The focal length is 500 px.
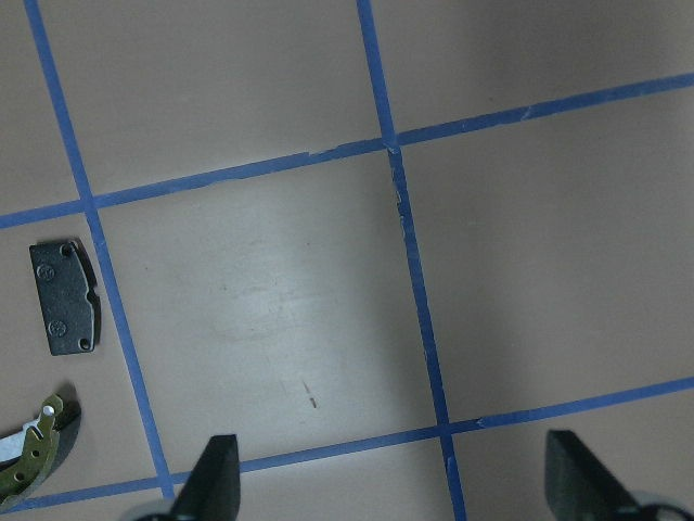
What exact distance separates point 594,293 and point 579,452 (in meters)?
0.305

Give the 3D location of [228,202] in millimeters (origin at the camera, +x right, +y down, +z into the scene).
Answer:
(-95, -47, 392)

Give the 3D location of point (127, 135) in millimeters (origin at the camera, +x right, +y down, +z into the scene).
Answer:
(-170, -97, 384)

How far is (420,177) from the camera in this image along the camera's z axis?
0.387 meters

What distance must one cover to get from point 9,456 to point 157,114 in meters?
0.306

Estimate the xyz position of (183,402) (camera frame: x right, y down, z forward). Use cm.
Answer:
(-13.8, 11.6, 41.8)

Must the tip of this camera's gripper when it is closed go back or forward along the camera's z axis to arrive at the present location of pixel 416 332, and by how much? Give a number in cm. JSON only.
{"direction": "forward", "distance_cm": 24.7}

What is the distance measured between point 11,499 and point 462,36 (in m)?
0.508

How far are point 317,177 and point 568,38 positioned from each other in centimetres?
21.2

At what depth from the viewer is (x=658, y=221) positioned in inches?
15.40

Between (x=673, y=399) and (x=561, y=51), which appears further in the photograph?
(x=673, y=399)

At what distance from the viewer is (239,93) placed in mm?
379

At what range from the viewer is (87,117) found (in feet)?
1.255

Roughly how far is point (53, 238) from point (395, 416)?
31.0 centimetres

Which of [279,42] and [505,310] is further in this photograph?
[505,310]

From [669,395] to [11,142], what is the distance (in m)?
0.563

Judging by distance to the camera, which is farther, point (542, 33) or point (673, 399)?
point (673, 399)

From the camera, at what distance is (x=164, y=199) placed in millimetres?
392

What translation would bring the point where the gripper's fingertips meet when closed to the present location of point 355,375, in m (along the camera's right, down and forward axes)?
(-0.008, 0.035, 0.253)

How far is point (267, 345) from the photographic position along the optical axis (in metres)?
0.410

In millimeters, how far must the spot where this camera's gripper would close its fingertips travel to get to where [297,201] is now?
259

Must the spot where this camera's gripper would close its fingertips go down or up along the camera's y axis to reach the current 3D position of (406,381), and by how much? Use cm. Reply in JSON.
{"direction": "down", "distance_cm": 4.0}

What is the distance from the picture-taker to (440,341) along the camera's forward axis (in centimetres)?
40.8

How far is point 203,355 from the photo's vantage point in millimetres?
412

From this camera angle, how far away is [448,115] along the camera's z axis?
14.96 inches
